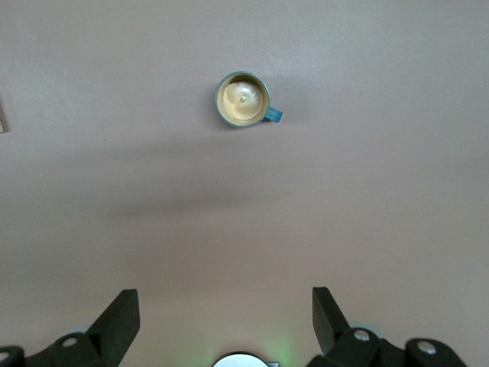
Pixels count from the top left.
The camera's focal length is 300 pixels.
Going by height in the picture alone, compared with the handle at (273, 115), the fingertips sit lower.
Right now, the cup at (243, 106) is 0.419 metres from the gripper tips.
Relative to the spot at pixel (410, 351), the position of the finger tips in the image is higher.
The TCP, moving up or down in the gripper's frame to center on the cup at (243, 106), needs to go 0.156 metres up.
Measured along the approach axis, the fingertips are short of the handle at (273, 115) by 0.360 metres.
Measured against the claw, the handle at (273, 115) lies right.
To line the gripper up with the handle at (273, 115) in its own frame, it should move 0.061 metres right and 0.138 metres up.
